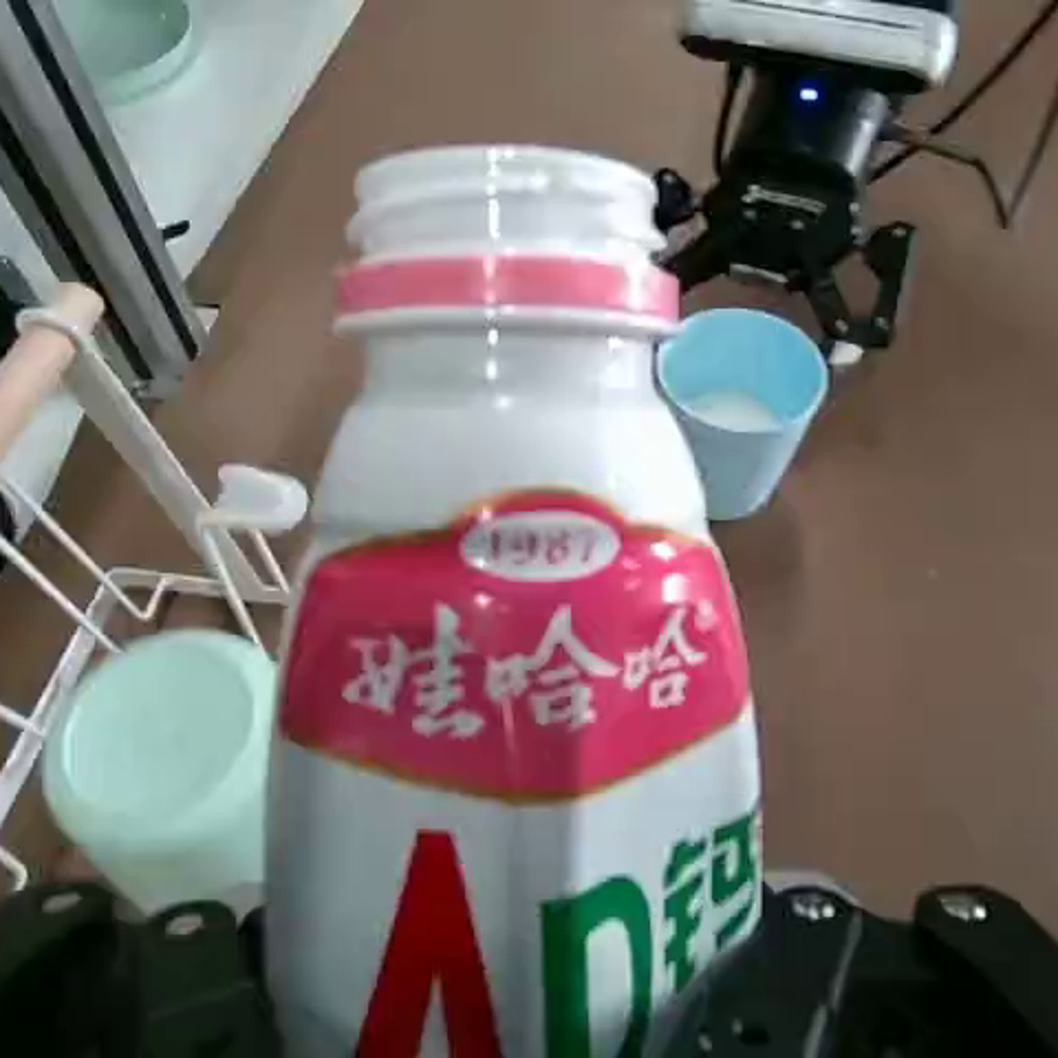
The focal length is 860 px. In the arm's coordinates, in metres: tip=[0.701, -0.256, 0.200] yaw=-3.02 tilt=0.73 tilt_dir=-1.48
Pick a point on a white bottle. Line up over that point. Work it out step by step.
White bottle: at (514, 805)
Going straight down, the gripper lands at: (564, 818)
Error right in the picture ≈ -0.002 m
Error up in the picture ≈ -0.022 m
Picture right, in the arm's axes = (cos(yaw), sin(yaw)) = (cos(-3.02), sin(-3.02)) = (-0.993, -0.121)
Picture up, in the arm's axes = (-sin(yaw), cos(yaw)) = (0.121, -0.993)
Move = error right * picture right + error up * picture up = -0.002 * (-0.993, -0.121) + (-0.022) * (0.121, -0.993) = (-0.001, 0.022) m
New position = tip + move = (0.701, -0.256) + (-0.001, 0.022) = (0.700, -0.234) m
Length of the move = sqrt((-0.001)^2 + 0.022^2) = 0.022 m
Already lined up (within 0.02 m)? 0.022 >= 0.02, so no
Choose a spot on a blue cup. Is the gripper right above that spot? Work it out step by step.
Blue cup: at (741, 373)
Going straight down, the gripper lands at: (564, 818)
Error right in the picture ≈ 0.075 m
Error up in the picture ≈ 0.267 m
Picture right, in the arm's axes = (cos(yaw), sin(yaw)) = (cos(-3.02), sin(-3.02)) = (-0.993, -0.121)
Picture up, in the arm's axes = (-sin(yaw), cos(yaw)) = (0.121, -0.993)
Move = error right * picture right + error up * picture up = 0.075 * (-0.993, -0.121) + 0.267 * (0.121, -0.993) = (-0.042, -0.274) m
New position = tip + move = (0.701, -0.256) + (-0.042, -0.274) = (0.659, -0.530) m
Length of the move = sqrt((-0.042)^2 + (-0.274)^2) = 0.277 m
Lined up (within 0.02 m)? 0.277 >= 0.02, so no
